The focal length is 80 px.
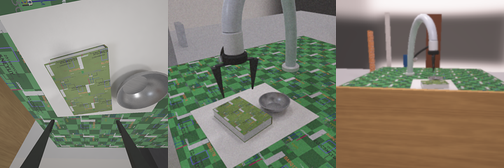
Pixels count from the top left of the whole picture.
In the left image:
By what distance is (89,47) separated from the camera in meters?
0.155

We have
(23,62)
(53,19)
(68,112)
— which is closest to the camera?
(53,19)

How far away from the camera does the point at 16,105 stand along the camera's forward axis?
0.542m

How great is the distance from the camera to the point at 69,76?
0.527ft

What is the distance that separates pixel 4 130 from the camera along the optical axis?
1.521ft

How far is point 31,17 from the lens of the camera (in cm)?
13.0

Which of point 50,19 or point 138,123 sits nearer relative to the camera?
point 50,19

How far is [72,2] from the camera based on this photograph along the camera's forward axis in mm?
118

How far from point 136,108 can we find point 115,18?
0.219 m

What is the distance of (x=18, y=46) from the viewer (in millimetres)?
157

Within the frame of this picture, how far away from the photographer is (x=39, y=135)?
1932mm

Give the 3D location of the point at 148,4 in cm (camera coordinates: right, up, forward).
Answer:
(10.1, 12.4, 11.8)

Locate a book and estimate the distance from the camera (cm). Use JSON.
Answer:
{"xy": [83, 79], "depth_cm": 16.5}

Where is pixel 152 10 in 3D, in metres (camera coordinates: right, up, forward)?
(0.110, 0.119, 0.122)

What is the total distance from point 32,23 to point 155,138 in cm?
69.3

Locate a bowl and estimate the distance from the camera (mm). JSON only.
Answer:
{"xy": [142, 90], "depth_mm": 213}

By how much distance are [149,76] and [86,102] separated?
168mm

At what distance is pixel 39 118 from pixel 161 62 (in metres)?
0.437

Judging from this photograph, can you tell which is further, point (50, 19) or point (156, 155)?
point (156, 155)
